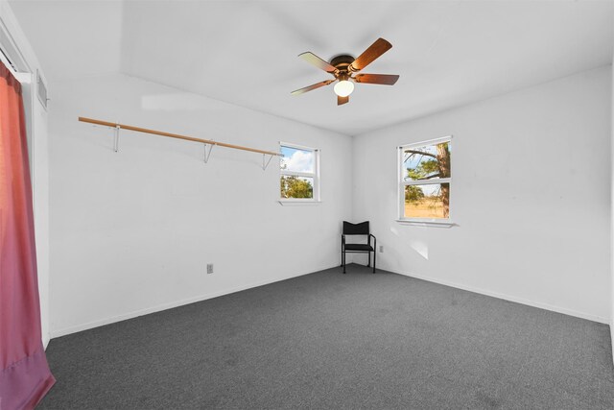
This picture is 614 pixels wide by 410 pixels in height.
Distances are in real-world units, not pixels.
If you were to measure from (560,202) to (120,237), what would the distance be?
4.53 m

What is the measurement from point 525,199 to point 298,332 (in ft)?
9.51

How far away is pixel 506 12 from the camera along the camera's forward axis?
6.01 feet

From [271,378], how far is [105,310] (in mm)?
1868

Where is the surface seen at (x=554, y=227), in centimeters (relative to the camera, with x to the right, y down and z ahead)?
(264, 24, 287)

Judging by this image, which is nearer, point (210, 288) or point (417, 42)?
point (417, 42)

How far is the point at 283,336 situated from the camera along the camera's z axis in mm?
2336

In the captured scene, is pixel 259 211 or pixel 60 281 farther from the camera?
pixel 259 211

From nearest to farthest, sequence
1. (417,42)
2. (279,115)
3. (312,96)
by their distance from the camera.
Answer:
(417,42), (312,96), (279,115)

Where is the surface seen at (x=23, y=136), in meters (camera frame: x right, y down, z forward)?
(-1.78, -0.43, 1.68)

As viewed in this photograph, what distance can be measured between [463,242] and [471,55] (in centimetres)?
228

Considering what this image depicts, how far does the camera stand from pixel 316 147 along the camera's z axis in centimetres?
449

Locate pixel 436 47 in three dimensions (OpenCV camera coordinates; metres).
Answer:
(1.07, -1.30, 2.22)

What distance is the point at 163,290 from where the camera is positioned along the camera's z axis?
292 cm

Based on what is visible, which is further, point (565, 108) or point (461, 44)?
point (565, 108)

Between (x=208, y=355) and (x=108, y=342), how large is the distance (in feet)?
3.03

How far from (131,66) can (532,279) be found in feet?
15.5

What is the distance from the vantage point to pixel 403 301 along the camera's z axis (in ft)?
10.3

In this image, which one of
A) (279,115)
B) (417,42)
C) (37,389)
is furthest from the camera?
(279,115)

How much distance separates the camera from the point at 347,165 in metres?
5.01

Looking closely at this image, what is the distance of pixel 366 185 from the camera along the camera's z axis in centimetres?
484

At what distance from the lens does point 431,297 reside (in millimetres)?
3275

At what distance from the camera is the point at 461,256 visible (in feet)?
11.7
